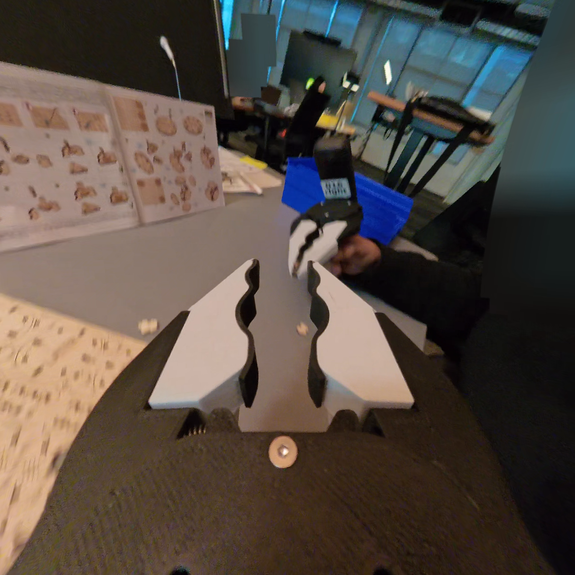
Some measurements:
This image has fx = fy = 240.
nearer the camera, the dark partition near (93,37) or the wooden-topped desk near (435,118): dark partition
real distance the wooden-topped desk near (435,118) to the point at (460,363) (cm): 160
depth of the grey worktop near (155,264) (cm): 32
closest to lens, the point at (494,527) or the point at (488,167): point at (494,527)
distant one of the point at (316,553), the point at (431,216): point at (431,216)
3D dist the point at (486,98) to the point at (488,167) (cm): 133
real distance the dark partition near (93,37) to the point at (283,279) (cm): 37
